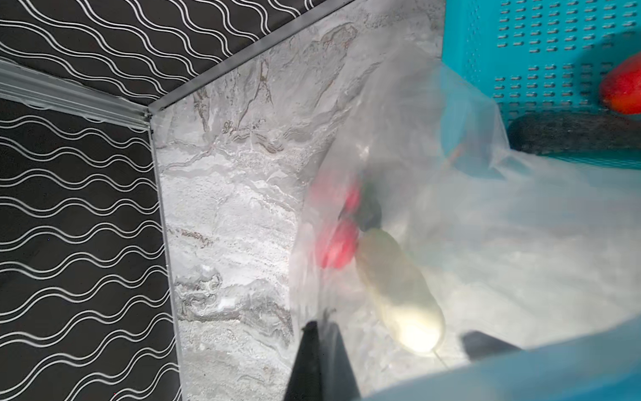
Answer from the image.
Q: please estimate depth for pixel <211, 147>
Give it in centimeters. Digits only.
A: 47.7
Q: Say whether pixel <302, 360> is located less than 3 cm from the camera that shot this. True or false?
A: false
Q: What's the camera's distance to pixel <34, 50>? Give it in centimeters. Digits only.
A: 39.4
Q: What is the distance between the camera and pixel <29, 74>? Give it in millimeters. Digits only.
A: 414
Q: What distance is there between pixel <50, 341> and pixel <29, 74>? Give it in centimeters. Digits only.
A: 35.7
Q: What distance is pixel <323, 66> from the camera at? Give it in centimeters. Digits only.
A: 39.5
